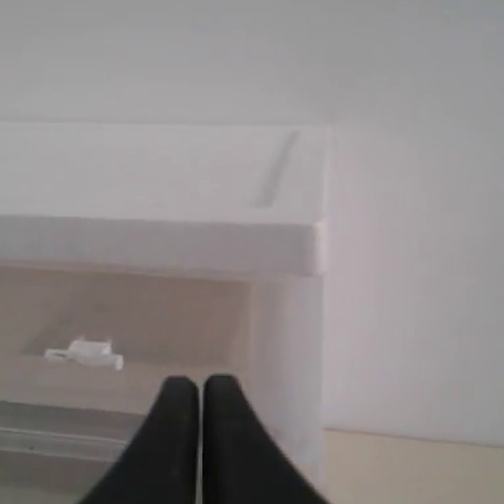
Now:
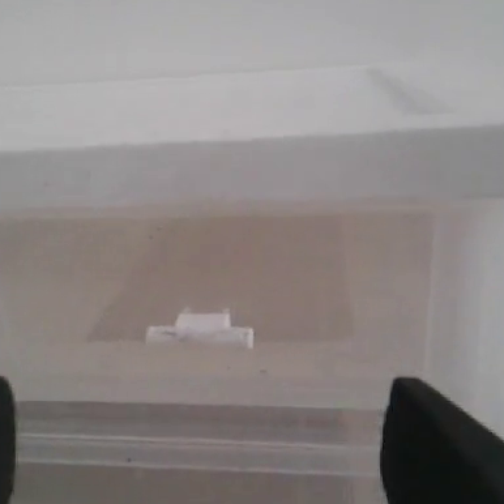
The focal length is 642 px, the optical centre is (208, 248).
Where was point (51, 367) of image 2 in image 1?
out of view
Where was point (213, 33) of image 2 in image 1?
[164, 89]
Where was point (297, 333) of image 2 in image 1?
[166, 357]
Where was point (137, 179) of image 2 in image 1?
[40, 243]
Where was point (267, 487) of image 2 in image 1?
hidden
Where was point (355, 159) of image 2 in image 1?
[189, 241]
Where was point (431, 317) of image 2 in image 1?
[255, 353]
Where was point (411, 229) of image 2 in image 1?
[237, 289]
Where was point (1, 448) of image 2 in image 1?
on the gripper
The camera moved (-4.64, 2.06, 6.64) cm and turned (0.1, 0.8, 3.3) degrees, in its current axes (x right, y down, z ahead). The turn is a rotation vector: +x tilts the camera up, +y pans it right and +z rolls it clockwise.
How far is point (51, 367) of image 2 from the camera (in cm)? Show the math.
Match in image 1: out of view, so can't triangulate
Depth ≈ 22.0 cm
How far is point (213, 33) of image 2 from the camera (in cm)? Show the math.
Match in image 1: (164, 89)
Lens distortion: small
With the camera's turn undone = (164, 89) rotated by (-0.1, -0.8, -3.3) degrees = (146, 93)
Parallax in x = 146 - 213 = -67 px
Pixels from centre = 146 - 208 = -62 px
Depth = (focal length · move right - pixels from centre · move ahead) / parallax = (642 · (-4.64) - (-62) · 6.64) / (-67) = (-2978.88 - (-411.68)) / (-67) = -2567.2 / (-67) = 38.3 cm
